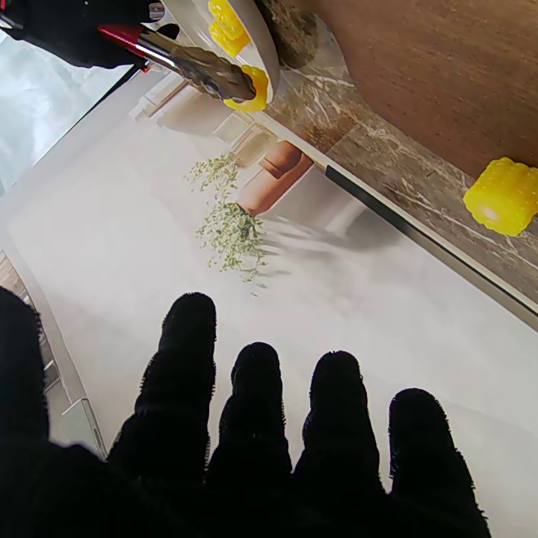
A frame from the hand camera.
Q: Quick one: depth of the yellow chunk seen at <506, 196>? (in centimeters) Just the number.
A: 26.8
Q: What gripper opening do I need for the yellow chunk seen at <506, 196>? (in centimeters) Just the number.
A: 4.2
